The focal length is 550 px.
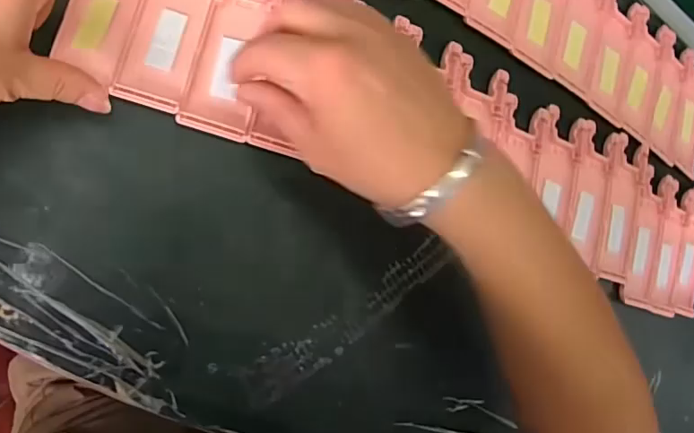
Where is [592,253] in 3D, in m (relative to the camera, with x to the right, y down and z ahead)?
(0.188, 0.031, 0.386)

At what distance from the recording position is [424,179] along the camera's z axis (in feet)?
0.732

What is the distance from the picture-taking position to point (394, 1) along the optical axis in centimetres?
32.3

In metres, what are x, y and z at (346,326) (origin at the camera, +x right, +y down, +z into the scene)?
(0.002, 0.064, 0.321)

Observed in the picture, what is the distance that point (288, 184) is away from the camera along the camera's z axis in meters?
0.319

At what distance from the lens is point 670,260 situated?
0.425m

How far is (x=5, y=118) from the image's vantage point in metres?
0.260

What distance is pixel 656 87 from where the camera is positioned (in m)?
0.411

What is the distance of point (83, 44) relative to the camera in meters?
0.261

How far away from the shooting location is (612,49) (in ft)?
1.279

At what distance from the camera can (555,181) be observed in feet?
1.226
